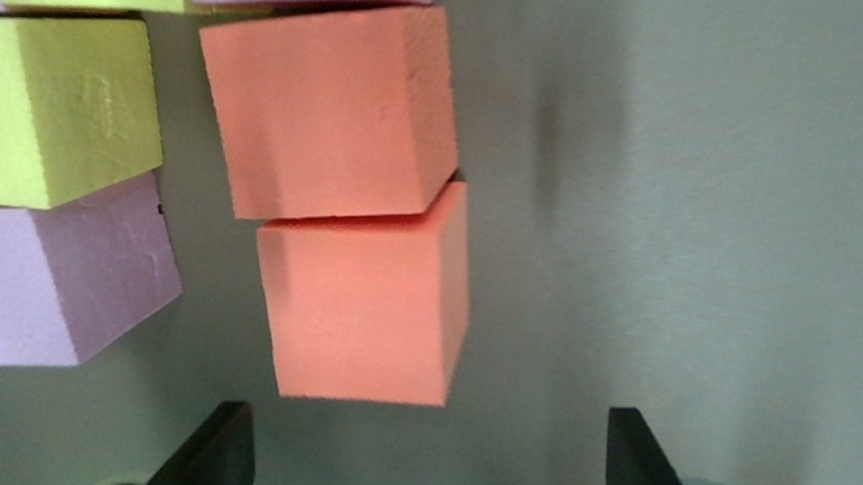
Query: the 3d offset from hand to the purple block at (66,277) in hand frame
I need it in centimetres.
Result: 13.0 to the left, 3.5 up and 4.6 forward
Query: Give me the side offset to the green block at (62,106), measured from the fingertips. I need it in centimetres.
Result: 12.4 to the left
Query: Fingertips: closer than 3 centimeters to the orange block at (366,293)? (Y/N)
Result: N
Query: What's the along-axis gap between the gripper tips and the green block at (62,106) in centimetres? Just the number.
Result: 4.1
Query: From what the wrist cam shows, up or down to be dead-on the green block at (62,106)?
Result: up
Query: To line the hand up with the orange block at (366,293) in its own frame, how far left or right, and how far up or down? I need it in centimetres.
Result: 2.2 to the left and 3.4 up
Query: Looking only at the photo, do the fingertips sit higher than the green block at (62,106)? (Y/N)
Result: N
